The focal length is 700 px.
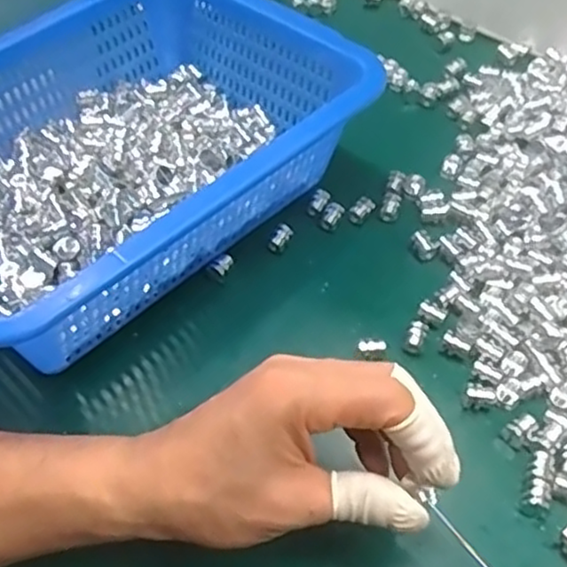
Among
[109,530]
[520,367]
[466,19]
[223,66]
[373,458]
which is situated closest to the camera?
[109,530]

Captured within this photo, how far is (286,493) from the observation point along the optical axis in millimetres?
288

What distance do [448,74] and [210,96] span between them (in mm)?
196

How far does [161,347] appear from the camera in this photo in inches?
17.68

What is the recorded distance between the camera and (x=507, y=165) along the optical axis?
0.507 m

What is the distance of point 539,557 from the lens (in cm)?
35.3

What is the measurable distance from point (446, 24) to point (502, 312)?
32.4cm

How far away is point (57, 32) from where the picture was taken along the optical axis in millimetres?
484

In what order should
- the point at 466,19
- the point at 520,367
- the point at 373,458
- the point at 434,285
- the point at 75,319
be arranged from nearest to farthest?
the point at 373,458
the point at 75,319
the point at 520,367
the point at 434,285
the point at 466,19

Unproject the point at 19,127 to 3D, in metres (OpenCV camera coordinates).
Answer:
(-0.192, -0.114, 0.498)

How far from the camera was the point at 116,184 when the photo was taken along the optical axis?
0.429 m

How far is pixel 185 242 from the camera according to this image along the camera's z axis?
0.404m

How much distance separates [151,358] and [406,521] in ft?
0.687

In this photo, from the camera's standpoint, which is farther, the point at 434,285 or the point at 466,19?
the point at 466,19

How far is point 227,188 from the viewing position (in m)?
0.373

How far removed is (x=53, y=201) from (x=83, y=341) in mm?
98

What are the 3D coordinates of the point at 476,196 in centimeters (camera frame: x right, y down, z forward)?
(13.1, -5.9, 49.2)

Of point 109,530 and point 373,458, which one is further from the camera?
point 373,458

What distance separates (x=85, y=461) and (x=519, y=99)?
41.5 centimetres

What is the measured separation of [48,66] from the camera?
49.6cm

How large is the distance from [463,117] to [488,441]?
0.271 meters

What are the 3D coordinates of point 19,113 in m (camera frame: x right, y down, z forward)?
(-0.190, -0.123, 0.493)
